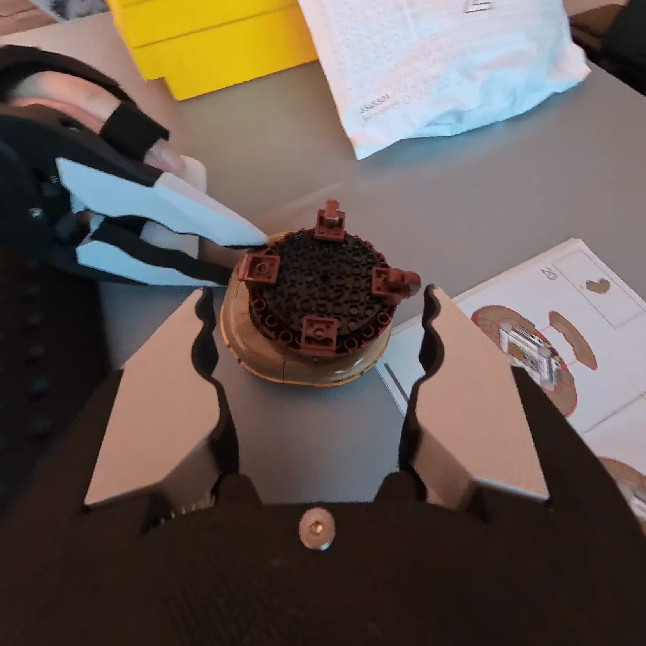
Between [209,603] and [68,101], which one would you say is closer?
[209,603]

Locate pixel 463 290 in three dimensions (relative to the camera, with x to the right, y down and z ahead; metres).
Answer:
(0.094, -0.023, 0.209)

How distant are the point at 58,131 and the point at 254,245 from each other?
3.75 inches

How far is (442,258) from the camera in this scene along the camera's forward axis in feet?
0.720

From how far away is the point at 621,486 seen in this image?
0.523 ft

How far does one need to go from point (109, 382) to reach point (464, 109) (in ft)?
0.978

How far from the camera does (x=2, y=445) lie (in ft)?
0.514

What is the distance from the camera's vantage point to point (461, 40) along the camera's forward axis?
0.227 m

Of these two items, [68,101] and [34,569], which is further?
[68,101]

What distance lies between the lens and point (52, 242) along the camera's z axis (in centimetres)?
17.4

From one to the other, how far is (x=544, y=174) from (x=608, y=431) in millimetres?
196

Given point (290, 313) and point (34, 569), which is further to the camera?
point (290, 313)

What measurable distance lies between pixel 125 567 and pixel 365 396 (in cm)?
14.6

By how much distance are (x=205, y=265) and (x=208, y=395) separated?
139 mm

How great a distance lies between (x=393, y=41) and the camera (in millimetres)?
225

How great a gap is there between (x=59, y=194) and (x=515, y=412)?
215 mm

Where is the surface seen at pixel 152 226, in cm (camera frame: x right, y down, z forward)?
(-11.2, -6.4, 20.3)

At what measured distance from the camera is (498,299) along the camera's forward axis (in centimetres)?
20.6

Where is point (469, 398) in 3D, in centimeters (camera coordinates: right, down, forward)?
(3.6, 1.8, 7.8)

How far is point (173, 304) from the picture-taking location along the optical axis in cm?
20.9

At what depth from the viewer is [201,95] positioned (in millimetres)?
301
